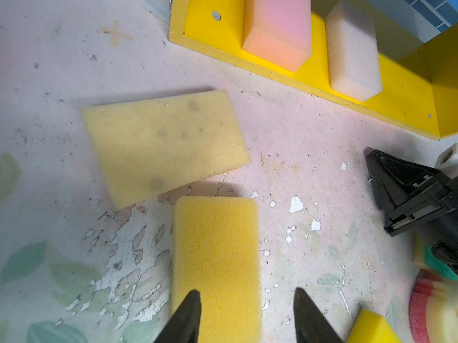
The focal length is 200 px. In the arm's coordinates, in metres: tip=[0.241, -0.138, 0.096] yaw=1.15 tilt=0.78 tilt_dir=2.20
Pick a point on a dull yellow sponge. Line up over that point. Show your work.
Dull yellow sponge: at (216, 266)
Spot straight below the gripper: (205, 271)
Gap right in the picture ≈ 0.009 m
Gap up in the picture ≈ 0.003 m
Picture right, in the arm's axes = (cos(yaw), sin(yaw)) = (cos(1.15), sin(1.15)) = (0.408, 0.913)
Picture up, in the arm's axes = (-sin(yaw), cos(yaw)) = (-0.913, 0.408)
Move = gap right · picture right + gap up · picture up = 0.009 · (0.408, 0.913) + 0.003 · (-0.913, 0.408) = (0.001, 0.009) m
New position = tip + move = (0.241, -0.138) + (0.001, 0.009) = (0.242, -0.129) m
Length of the move = √(0.001² + 0.009²) = 0.009 m
Lined up before moving (within 0.02 m)? 0.009 < 0.02, so yes
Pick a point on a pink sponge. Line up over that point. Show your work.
Pink sponge: at (277, 22)
Spot straight below the gripper: (205, 271)
Gap right in the picture ≈ 0.058 m
Gap up in the picture ≈ 0.216 m
Picture right, in the arm's axes = (cos(yaw), sin(yaw)) = (cos(1.15), sin(1.15)) = (0.408, 0.913)
Picture up, in the arm's axes = (-sin(yaw), cos(yaw)) = (-0.913, 0.408)
Move = gap right · picture right + gap up · picture up = 0.058 · (0.408, 0.913) + 0.216 · (-0.913, 0.408) = (-0.174, 0.141) m
New position = tip + move = (0.241, -0.138) + (-0.174, 0.141) = (0.067, 0.003) m
Length of the move = √((-0.174)² + 0.141²) = 0.224 m
Lined up before moving (within 0.02 m)? 0.224 ≥ 0.02, so no
